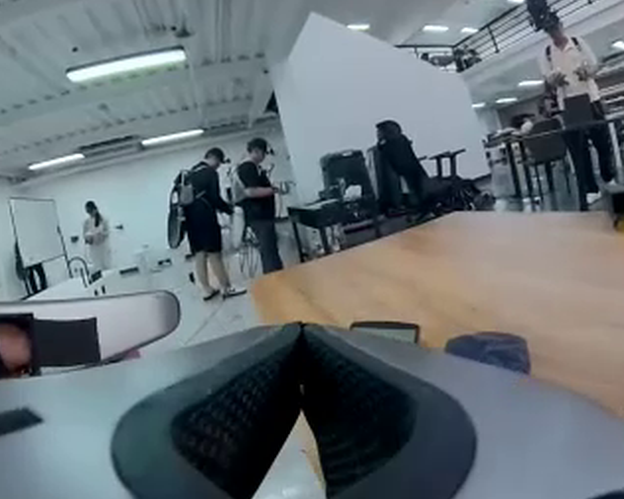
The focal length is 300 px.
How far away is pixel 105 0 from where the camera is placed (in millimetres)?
1410

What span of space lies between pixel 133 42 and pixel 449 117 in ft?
16.170

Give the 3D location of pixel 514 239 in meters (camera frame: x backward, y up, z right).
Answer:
(-0.775, 0.007, 0.581)

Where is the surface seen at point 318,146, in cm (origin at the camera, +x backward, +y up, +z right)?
(-365.8, 131.0, 9.3)

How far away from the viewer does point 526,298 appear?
19.31 inches

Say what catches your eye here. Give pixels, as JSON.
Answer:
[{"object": "calculator", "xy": [384, 330]}]

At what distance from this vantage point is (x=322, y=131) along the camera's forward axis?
143.87 inches

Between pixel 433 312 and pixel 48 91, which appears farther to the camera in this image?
pixel 48 91

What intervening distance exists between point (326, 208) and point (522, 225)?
1.422 m

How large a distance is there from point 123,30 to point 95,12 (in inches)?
14.98

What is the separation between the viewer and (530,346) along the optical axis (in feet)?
1.238

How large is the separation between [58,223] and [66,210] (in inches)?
26.20

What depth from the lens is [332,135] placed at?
146.31 inches

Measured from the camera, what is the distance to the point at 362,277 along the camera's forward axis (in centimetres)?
84.9

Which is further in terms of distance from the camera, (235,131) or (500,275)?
(235,131)

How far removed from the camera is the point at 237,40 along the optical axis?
287.1 cm

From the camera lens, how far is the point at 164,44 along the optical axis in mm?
2522

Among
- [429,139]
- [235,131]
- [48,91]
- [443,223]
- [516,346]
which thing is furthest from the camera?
[235,131]
